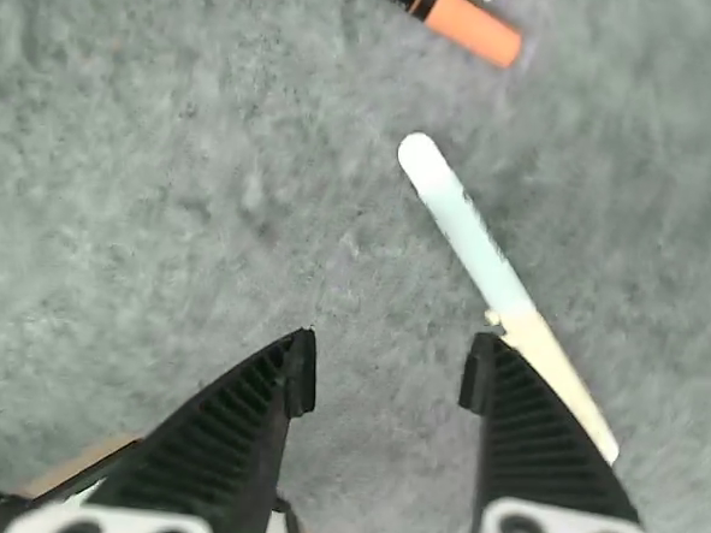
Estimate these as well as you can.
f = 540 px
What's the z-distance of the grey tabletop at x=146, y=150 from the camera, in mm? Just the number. 166
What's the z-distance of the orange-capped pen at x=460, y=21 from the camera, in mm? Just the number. 145
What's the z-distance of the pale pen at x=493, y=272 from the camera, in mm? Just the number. 178
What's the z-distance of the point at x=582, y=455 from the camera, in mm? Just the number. 91
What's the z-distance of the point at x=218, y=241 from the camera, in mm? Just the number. 177
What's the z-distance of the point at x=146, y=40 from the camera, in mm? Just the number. 152
